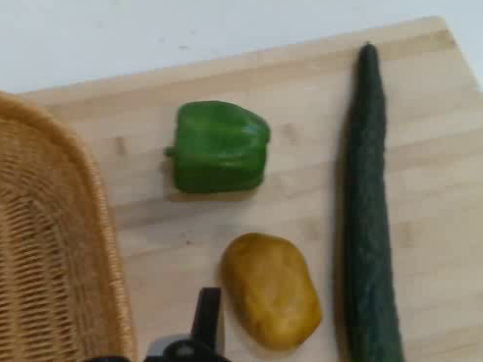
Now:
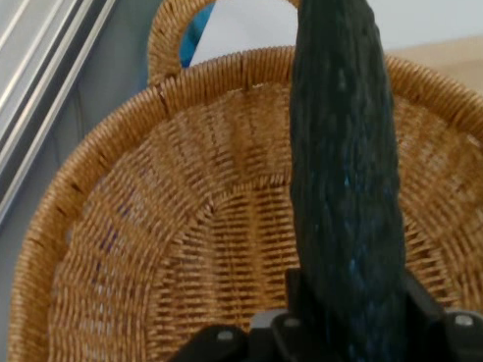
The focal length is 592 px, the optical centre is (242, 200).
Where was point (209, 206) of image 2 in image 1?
out of view
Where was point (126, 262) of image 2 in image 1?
out of view
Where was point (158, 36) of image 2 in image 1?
out of view
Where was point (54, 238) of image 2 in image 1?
out of view
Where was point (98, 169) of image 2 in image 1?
out of view
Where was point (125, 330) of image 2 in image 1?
out of view
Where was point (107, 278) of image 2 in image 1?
out of view
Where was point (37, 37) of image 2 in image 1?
out of view
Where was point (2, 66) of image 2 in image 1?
out of view
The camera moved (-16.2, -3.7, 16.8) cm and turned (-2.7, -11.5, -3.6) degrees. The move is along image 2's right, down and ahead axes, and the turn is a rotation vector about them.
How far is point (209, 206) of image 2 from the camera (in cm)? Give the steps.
In image 1: out of view, so can't triangulate
Depth ≈ 37.2 cm
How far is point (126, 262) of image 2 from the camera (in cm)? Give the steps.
In image 1: out of view, so can't triangulate
Depth ≈ 35.1 cm
